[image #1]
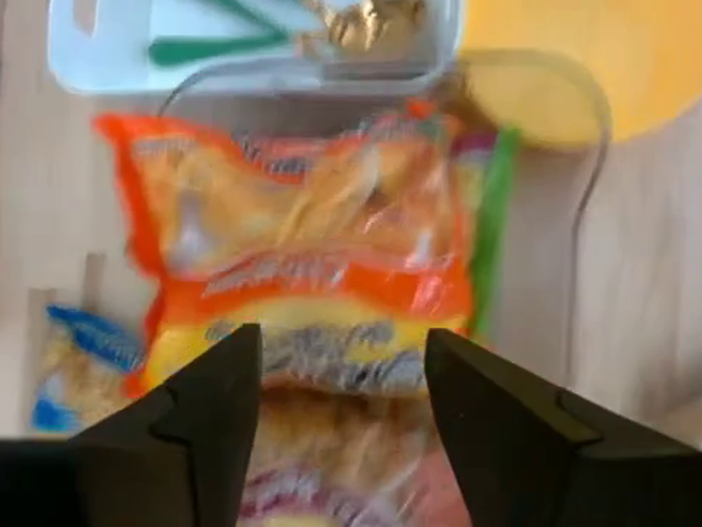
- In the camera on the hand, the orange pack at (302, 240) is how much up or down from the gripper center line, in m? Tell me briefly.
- Should be 0.006 meters up.
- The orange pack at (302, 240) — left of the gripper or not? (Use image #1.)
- yes
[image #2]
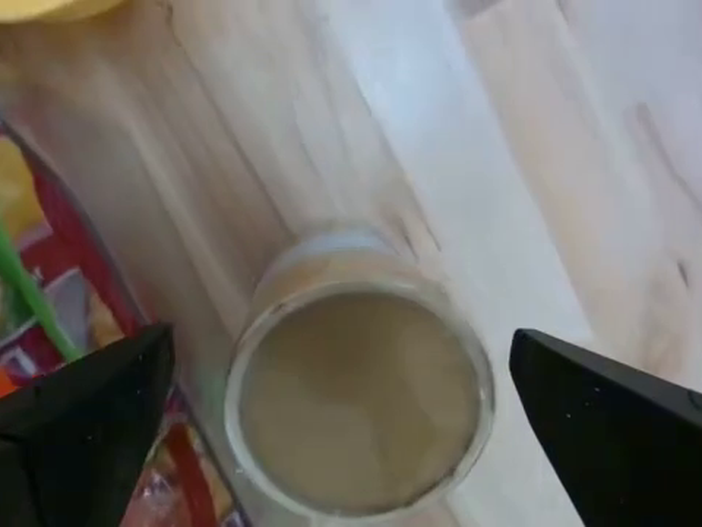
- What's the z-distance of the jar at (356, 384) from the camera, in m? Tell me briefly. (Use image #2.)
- Depth: 0.102 meters.
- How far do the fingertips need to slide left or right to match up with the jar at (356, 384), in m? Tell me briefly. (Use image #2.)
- Something like 0.001 meters to the right.
